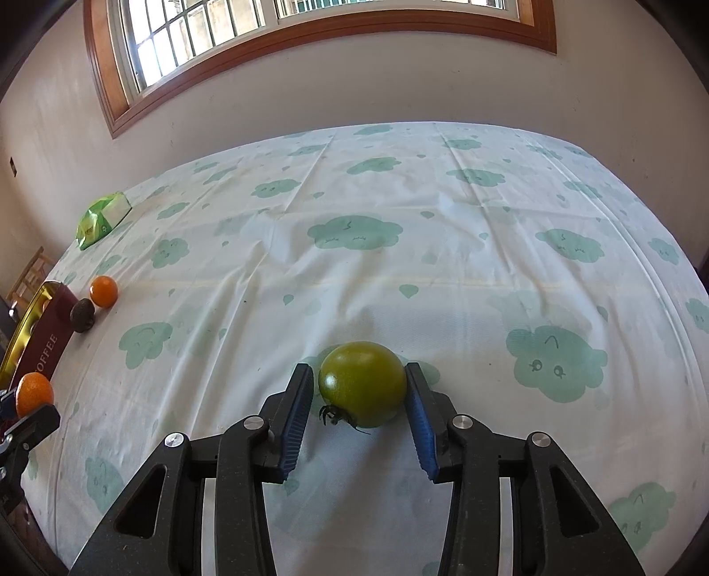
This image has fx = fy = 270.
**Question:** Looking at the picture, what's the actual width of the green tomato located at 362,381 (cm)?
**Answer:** The width across the green tomato located at 362,381 works out to 3.5 cm.

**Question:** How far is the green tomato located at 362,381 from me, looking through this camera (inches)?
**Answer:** The distance from the camera to the green tomato located at 362,381 is 3.9 in.

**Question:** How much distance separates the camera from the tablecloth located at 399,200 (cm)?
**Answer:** Along the camera's viewing axis, the tablecloth located at 399,200 is 23.5 cm out.

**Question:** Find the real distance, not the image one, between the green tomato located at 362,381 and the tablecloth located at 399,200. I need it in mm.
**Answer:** Measured point to point, the green tomato located at 362,381 and the tablecloth located at 399,200 are 187 mm apart.

